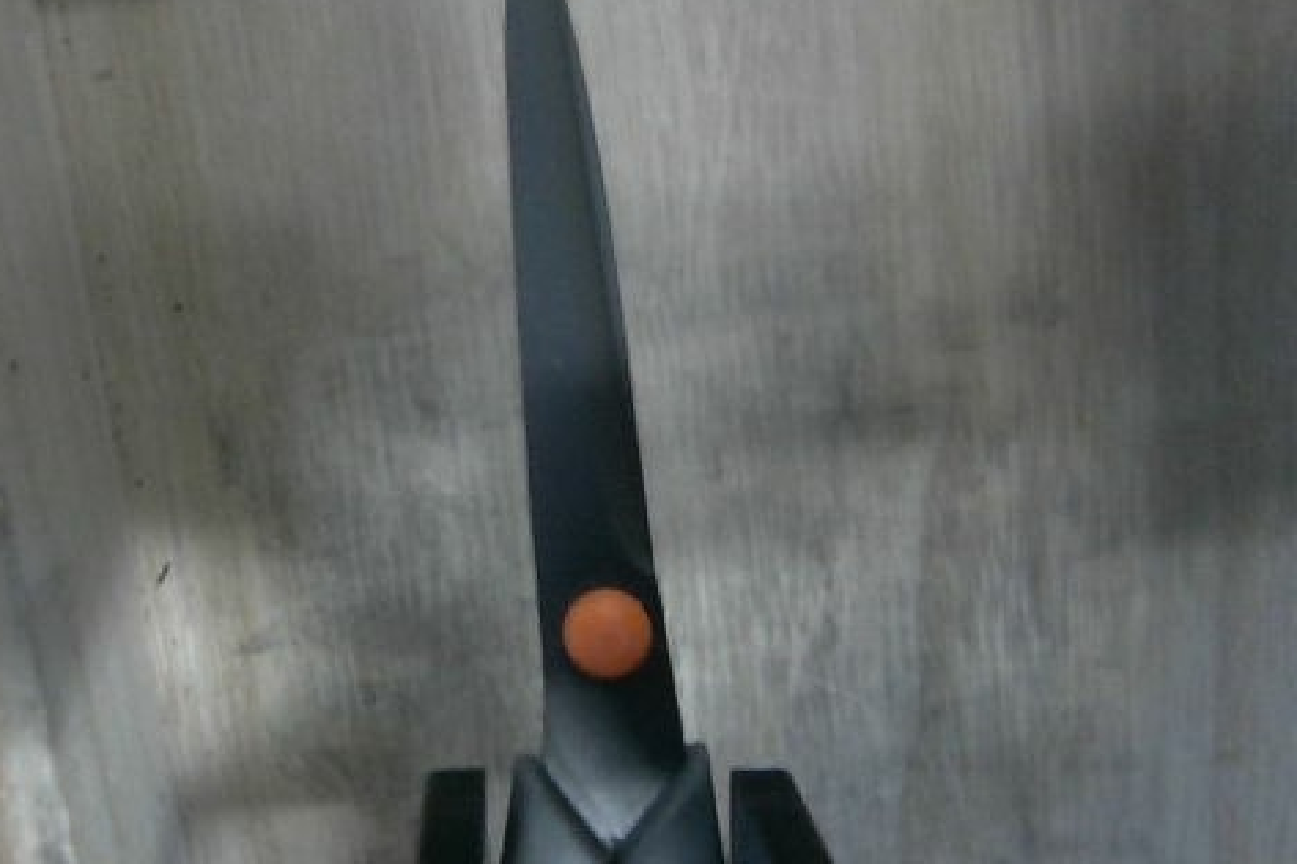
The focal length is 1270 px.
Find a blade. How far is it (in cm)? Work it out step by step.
Location: (612, 739)
Opposite edges: (569, 21), (618, 837)
Apparent size = √((618 − 569)² + (837 − 21)²) = 817 px
Real size ≈ 9.2 cm
Depth = focal length × real size / apparent size = 1270 × 9.2 / 817 = 14.3 cm
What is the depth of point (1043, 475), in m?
0.183
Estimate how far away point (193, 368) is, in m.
0.185
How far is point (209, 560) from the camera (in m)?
0.190
